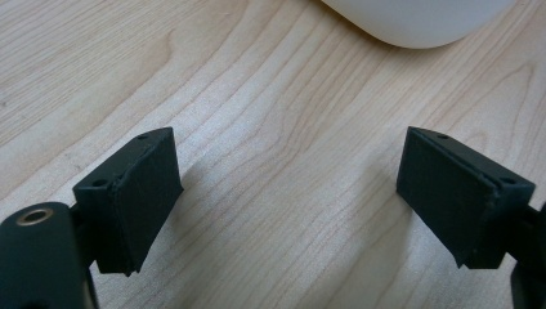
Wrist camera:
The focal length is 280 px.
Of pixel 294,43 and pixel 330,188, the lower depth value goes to pixel 330,188.
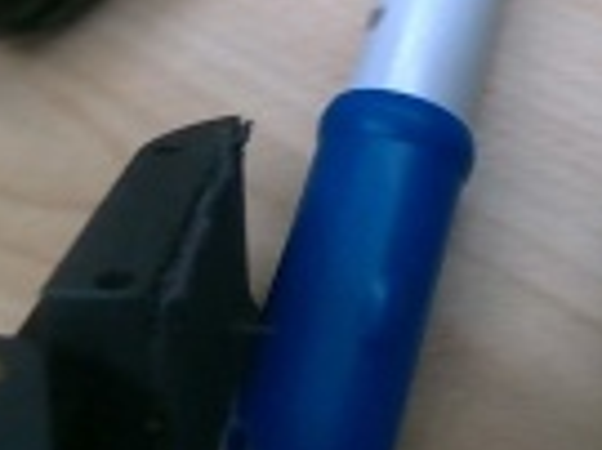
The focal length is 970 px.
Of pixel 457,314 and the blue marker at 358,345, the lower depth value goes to the blue marker at 358,345.
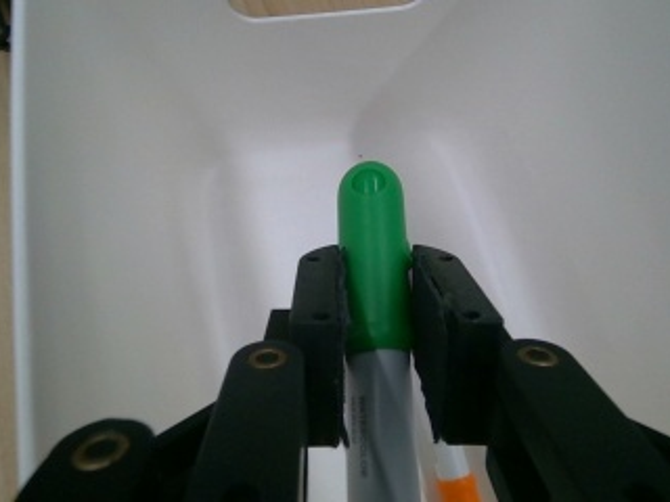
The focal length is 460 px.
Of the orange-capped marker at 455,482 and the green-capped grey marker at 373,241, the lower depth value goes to the green-capped grey marker.
